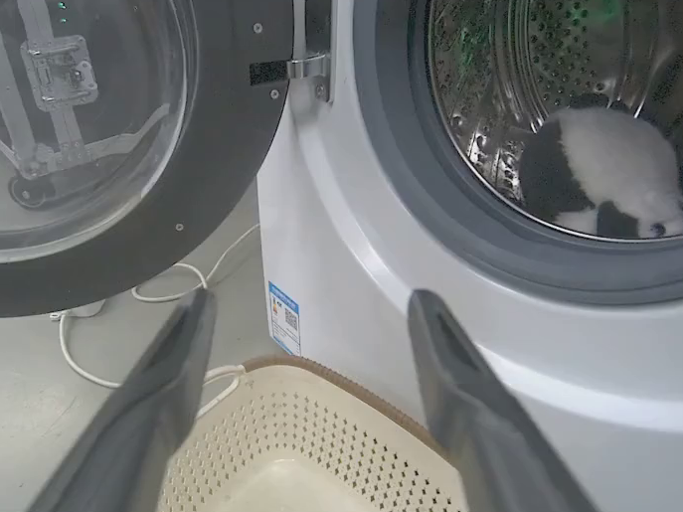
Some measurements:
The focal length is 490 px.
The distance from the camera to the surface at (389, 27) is 41.1 centimeters.
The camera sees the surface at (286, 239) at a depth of 58.6 centimeters.
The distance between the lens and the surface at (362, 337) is 54.1 centimeters.
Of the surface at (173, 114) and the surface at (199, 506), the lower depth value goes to the surface at (173, 114).
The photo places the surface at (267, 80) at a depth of 43.3 centimeters.
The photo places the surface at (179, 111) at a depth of 40.2 centimeters.
